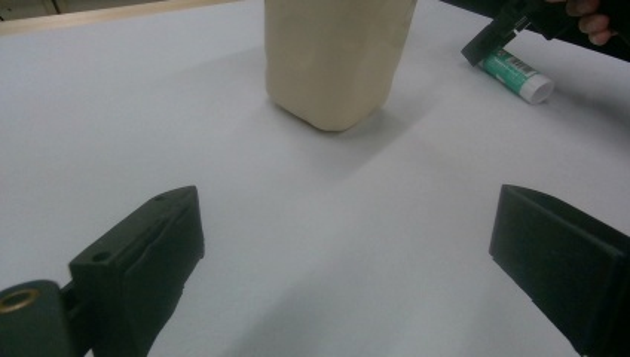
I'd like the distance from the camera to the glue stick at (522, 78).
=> approximately 0.309 metres
